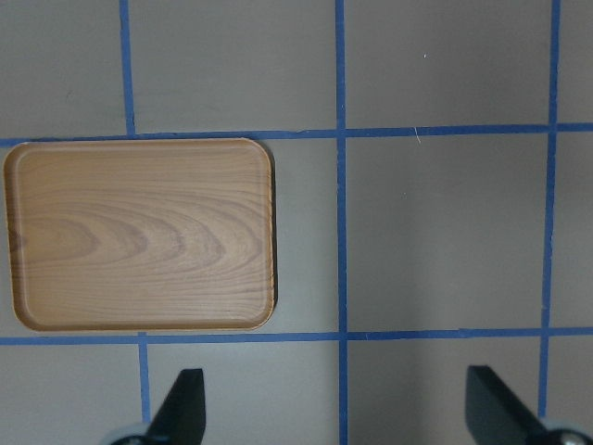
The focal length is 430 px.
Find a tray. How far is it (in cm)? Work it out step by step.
Position in the image: (139, 235)
Opposite edges: (9, 237), (272, 233)
Apparent size = sqrt((272 - 9)**2 + (237 - 233)**2) = 263 px
Physical size ~ 31.2 cm
Distance = focal length * physical size / apparent size = 430 * 31.2 / 263 = 51.0 cm
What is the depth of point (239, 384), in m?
0.525
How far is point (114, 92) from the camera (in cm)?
49.4
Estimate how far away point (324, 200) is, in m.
0.503
